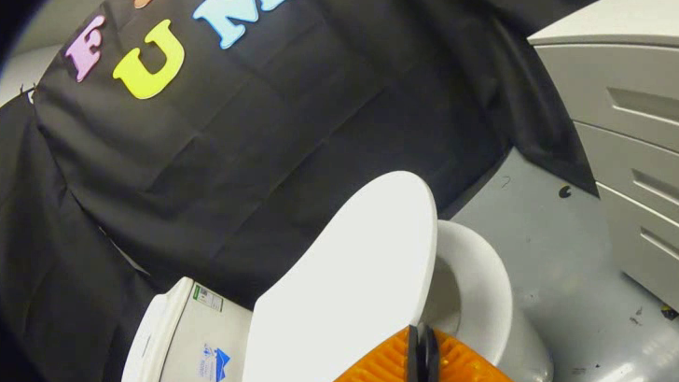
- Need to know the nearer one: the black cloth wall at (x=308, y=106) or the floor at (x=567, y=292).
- the floor
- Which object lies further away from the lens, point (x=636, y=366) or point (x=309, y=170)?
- point (x=309, y=170)
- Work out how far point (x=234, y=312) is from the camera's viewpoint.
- ~54.3 centimeters
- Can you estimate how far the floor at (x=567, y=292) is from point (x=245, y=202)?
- ~108.3 centimeters
